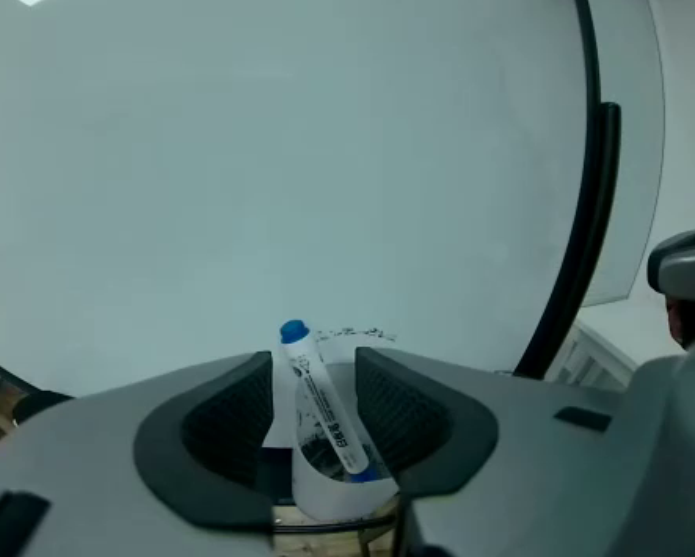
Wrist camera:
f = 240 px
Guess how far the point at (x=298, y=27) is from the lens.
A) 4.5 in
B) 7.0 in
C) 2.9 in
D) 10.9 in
C
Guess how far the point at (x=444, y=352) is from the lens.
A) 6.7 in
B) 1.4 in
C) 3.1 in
A
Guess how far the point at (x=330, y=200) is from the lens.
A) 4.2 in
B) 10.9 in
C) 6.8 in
A
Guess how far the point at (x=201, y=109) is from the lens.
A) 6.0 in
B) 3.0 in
B
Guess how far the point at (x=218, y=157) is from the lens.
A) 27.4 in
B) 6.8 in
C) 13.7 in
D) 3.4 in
D
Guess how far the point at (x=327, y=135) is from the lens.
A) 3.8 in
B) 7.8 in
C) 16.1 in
A
